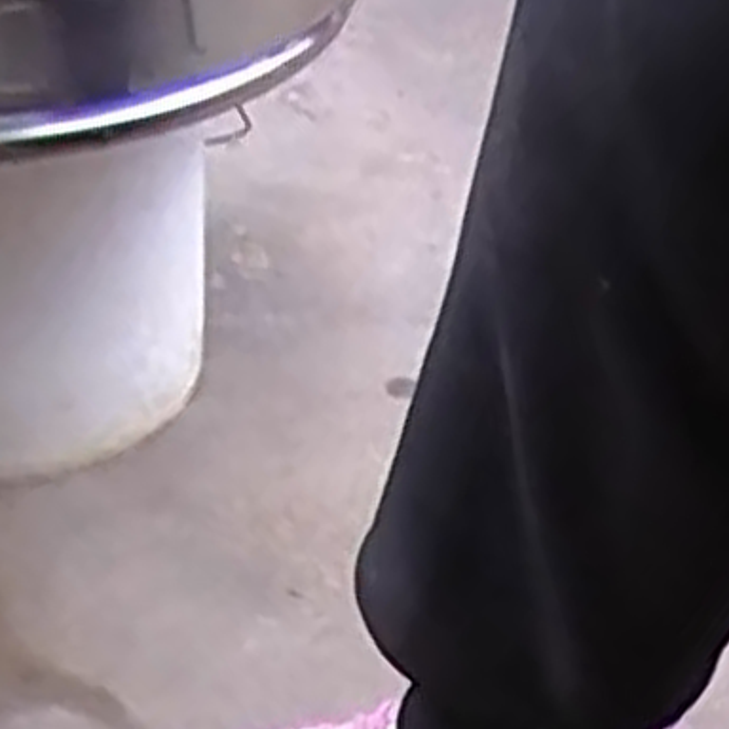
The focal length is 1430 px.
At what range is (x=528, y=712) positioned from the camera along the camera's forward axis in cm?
49.7

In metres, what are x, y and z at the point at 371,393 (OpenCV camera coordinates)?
(0.004, 0.018, 0.883)

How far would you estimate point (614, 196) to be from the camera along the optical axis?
1.026 feet

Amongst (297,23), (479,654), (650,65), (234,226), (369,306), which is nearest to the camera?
(650,65)

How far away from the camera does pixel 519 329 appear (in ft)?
1.193

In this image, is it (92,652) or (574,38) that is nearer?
(574,38)

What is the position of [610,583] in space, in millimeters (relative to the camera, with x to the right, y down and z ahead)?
(71, 64, 422)

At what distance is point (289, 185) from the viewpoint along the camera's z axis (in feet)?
3.769

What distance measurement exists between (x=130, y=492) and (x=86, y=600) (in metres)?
0.090

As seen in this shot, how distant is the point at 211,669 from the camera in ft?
2.347

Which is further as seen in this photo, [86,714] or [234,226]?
[234,226]

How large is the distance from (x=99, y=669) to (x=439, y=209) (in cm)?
44.1

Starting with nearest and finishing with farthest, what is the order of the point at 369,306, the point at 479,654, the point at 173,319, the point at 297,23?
the point at 479,654
the point at 297,23
the point at 173,319
the point at 369,306

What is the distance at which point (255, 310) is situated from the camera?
0.985m

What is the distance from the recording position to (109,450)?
2.793 feet

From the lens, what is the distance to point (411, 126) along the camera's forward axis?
114.8cm

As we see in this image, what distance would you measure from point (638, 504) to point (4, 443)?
523mm

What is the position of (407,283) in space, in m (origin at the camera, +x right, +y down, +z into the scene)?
(0.027, -0.053, 0.950)

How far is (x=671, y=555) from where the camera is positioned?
41.3 cm

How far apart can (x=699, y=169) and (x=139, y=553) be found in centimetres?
54.3

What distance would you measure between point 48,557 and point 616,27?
56.1 centimetres

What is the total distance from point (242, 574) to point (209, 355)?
20.7 centimetres

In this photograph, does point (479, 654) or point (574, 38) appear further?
point (479, 654)
